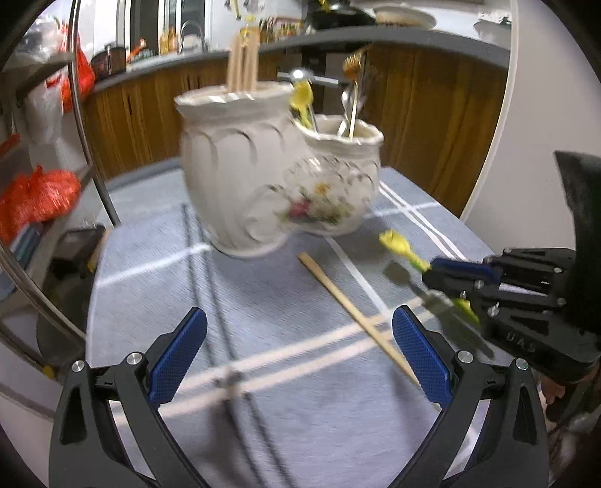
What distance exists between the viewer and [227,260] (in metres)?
0.197

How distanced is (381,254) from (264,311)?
4.74 inches

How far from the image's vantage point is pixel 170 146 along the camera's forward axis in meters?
1.286

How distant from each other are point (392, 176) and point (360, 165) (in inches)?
7.49

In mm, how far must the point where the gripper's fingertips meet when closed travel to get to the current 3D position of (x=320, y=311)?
41

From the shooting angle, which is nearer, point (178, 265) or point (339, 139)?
point (339, 139)

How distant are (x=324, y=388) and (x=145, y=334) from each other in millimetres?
134

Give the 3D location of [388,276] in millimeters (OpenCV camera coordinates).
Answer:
(79, 26, 190)

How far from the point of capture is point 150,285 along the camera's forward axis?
17.0 cm

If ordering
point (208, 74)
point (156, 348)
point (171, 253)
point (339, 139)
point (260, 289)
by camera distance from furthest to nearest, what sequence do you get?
point (208, 74)
point (171, 253)
point (260, 289)
point (339, 139)
point (156, 348)

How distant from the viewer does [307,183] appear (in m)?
0.169

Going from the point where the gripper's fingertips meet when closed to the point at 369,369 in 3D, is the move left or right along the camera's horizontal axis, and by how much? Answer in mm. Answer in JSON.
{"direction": "right", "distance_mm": 48}

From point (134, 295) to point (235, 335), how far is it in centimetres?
10.0

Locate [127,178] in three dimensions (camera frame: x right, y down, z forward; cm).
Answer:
(-120.0, -47.8, 125.8)

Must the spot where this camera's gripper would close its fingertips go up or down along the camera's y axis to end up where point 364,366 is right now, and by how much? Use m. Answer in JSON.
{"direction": "down", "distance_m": 0.045}

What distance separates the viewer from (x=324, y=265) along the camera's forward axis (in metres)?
0.197

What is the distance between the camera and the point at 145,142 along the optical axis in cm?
116.9

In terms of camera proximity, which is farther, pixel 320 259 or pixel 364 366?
pixel 320 259

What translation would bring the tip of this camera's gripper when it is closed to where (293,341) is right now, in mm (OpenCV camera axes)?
(-3, 29, 17)

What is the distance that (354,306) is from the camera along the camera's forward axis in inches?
6.61

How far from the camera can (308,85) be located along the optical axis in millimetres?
170

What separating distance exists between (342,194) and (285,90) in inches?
3.61

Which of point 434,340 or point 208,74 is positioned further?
point 208,74

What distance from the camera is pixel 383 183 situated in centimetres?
30.7

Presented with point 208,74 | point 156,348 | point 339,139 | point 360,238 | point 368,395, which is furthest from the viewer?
point 208,74

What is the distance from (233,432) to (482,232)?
393 millimetres

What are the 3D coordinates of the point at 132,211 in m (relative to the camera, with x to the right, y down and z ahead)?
(-0.960, -0.203, 1.082)
